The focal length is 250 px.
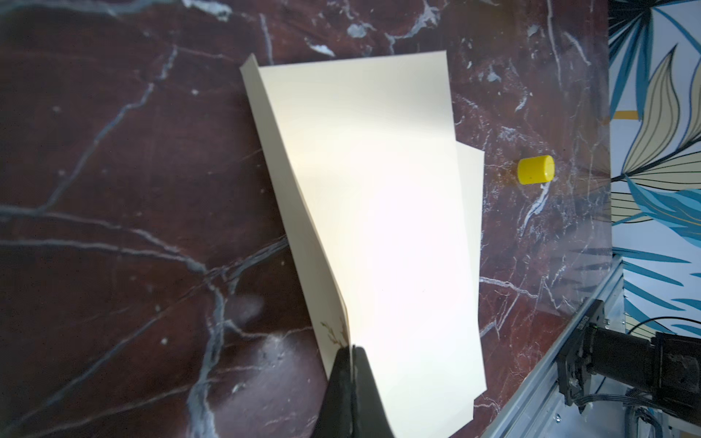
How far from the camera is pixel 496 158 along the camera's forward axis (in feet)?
0.767

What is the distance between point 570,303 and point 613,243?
35.1 centimetres

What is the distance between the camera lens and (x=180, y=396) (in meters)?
0.096

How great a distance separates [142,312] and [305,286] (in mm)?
62

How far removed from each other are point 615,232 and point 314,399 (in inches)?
29.93

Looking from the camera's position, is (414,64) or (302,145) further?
(414,64)

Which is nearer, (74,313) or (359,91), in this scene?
(74,313)

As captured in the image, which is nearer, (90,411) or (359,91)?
(90,411)

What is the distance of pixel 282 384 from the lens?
119 millimetres

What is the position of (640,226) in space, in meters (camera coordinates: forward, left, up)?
(0.527, -0.625, -0.017)

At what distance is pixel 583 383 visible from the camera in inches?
13.45

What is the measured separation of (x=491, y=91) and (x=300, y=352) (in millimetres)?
254

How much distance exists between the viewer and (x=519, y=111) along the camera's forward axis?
260mm

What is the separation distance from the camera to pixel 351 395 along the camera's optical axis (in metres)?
0.069

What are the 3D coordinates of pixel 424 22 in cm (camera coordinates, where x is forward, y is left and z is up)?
(17.4, -5.3, 13.0)

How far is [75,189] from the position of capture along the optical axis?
0.263 ft

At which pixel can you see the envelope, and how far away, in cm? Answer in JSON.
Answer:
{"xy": [379, 227], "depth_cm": 14.6}

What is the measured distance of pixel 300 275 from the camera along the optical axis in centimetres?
12.1
